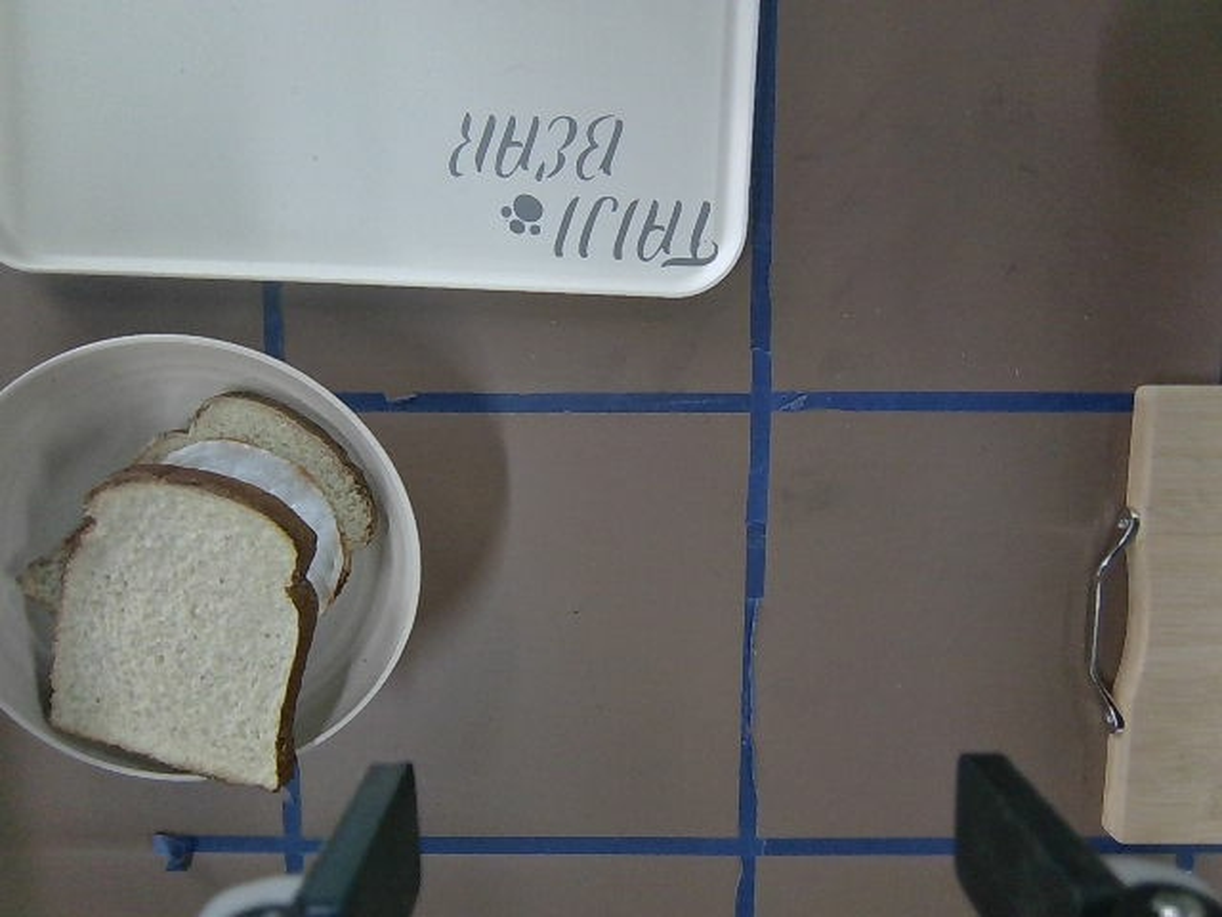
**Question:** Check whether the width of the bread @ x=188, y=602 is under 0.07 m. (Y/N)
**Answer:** N

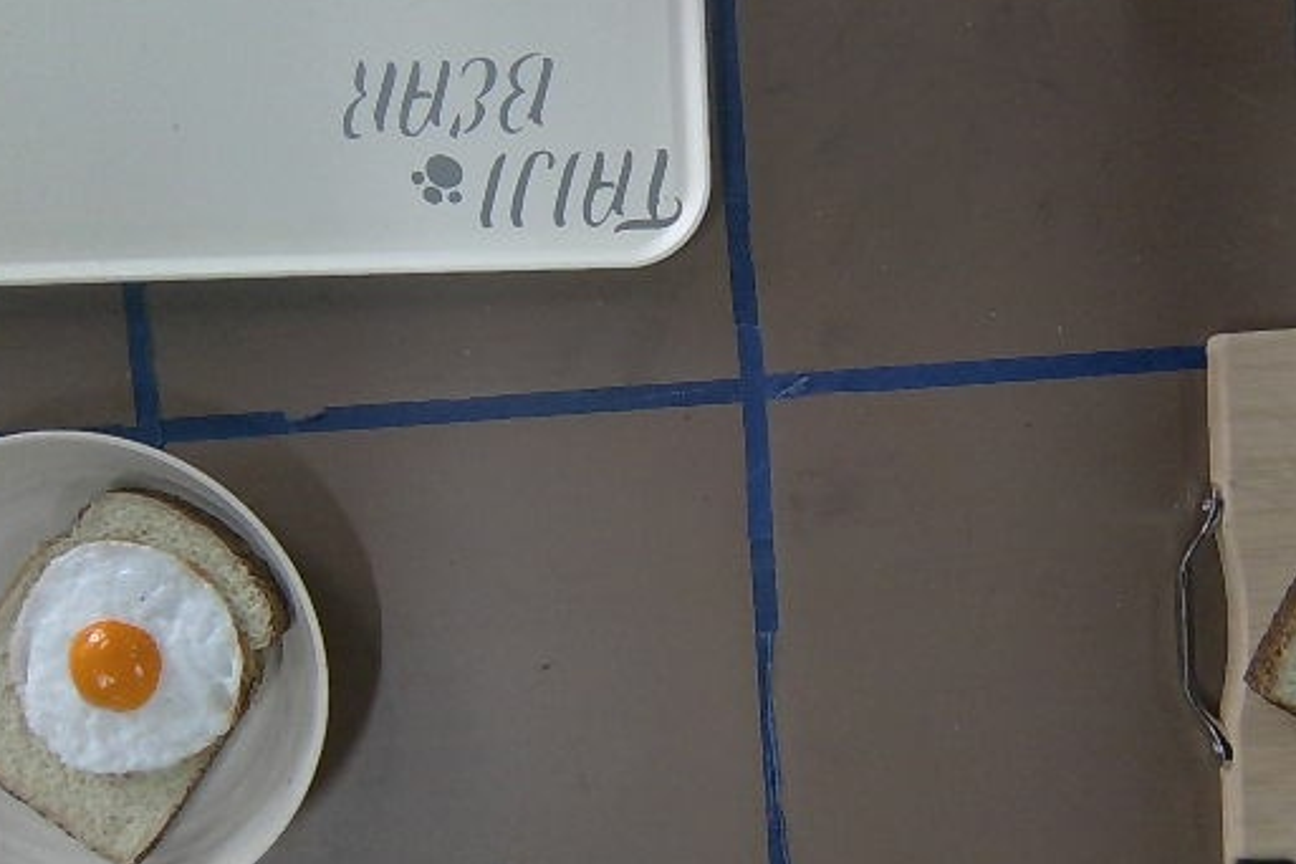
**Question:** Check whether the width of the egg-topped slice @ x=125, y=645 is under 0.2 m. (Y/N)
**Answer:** Y

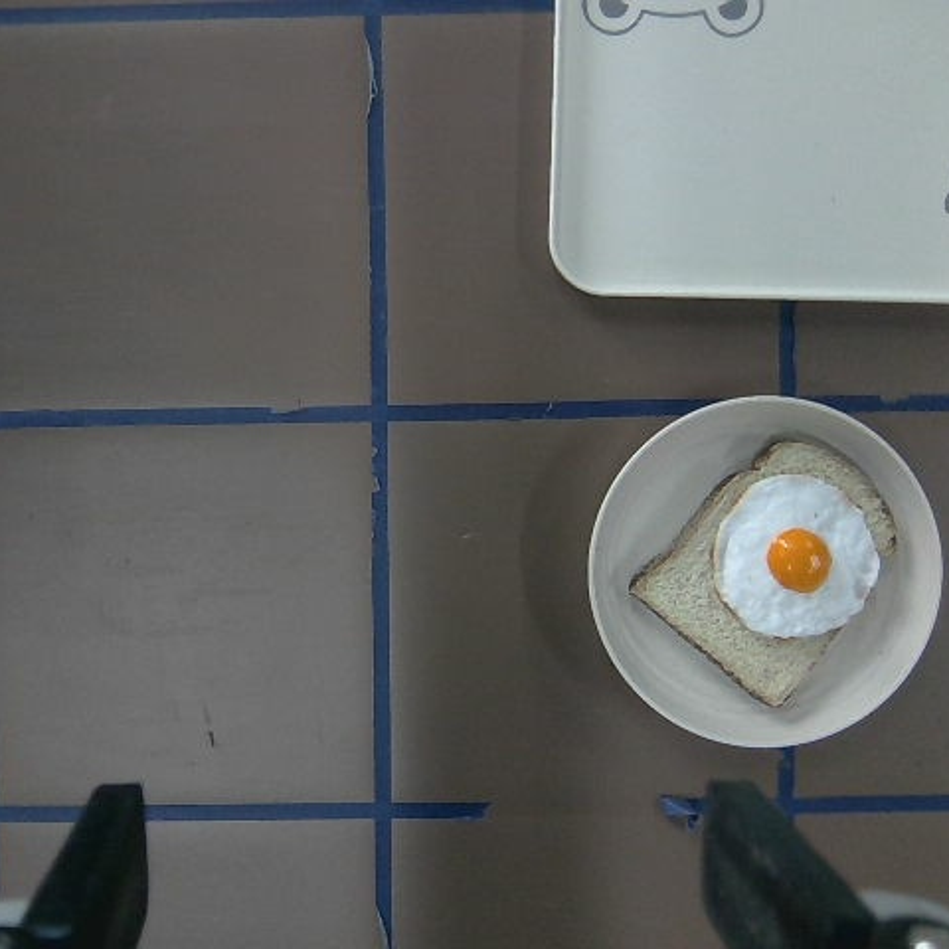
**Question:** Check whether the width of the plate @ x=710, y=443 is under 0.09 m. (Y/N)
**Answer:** N

